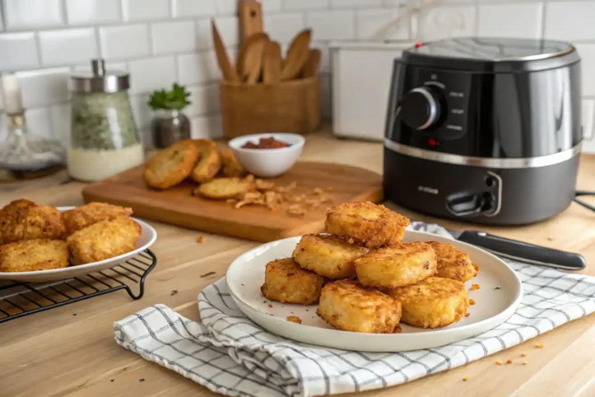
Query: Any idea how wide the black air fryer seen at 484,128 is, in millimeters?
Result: ~232 mm
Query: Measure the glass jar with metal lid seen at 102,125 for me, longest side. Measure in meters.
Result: ~0.165 m
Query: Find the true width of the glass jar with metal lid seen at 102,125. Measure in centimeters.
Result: ~8.9 cm
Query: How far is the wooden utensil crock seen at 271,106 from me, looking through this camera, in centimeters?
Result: ~164.6 cm
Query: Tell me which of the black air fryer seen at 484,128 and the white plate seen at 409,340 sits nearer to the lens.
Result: the white plate
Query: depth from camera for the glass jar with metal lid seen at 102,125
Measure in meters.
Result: ~1.392 m
